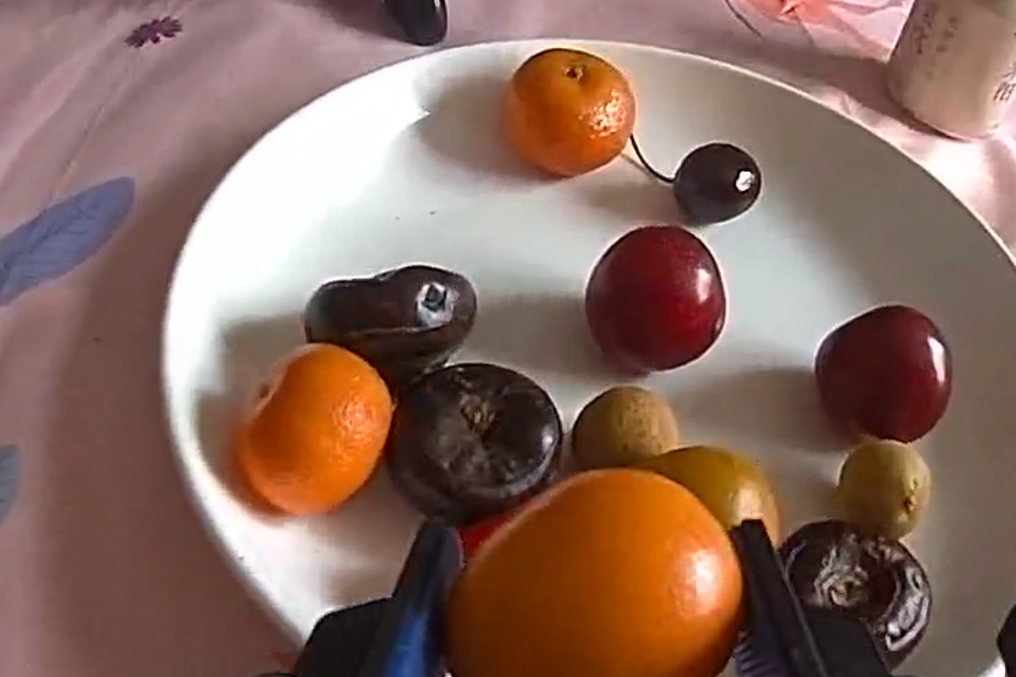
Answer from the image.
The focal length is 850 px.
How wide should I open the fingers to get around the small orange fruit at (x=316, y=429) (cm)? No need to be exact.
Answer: 3 centimetres.
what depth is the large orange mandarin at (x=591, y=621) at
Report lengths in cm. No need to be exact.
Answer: 10 centimetres.
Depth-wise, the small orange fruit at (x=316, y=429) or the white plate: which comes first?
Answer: The small orange fruit.
